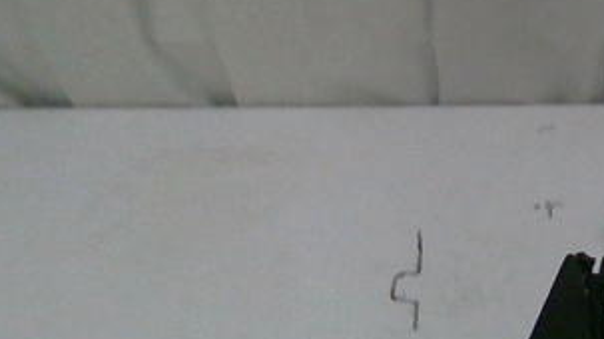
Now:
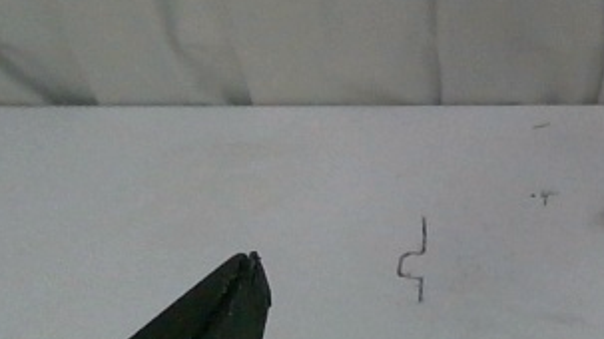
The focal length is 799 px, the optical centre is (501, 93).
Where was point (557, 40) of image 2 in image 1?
[562, 38]
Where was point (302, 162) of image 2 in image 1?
[288, 170]
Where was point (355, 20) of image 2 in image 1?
[345, 17]
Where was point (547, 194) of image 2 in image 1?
[552, 205]
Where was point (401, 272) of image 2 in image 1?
[395, 295]
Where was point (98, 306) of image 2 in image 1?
[65, 335]
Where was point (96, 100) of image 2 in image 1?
[70, 102]
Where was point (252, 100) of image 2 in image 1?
[236, 101]
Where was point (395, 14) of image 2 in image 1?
[388, 11]
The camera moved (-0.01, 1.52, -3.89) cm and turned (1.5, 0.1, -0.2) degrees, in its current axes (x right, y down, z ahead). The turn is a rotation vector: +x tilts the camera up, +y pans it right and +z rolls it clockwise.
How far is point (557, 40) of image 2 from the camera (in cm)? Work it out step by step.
Same point in image 1: (562, 38)
Lens distortion: small
With the camera's turn undone = (562, 38) rotated by (-1.5, -0.1, 0.2) degrees = (561, 59)
Shift in y = 59 - 40 = 19 px
Pixels from centre = 59 - 93 = -34 px
Depth = (focal length * move down - pixels from centre * move ahead) / shift = (799 * 1.52 - (-34) * (-3.89)) / 19 = (1214.48 - 132.26) / 19 = 1082.22 / 19 = 57.0 cm
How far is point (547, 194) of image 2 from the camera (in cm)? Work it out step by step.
Same point in image 1: (552, 205)
Lens distortion: small
With the camera's turn undone = (552, 205) rotated by (-1.5, -0.1, 0.2) degrees = (550, 227)
Shift in y = 227 - 194 = 33 px
Pixels from centre = 227 - 93 = 134 px
Depth = (focal length * move down - pixels from centre * move ahead) / shift = (799 * 1.52 - 134 * (-3.89)) / 33 = (1214.48 - (-521.26)) / 33 = 1735.74 / 33 = 52.6 cm
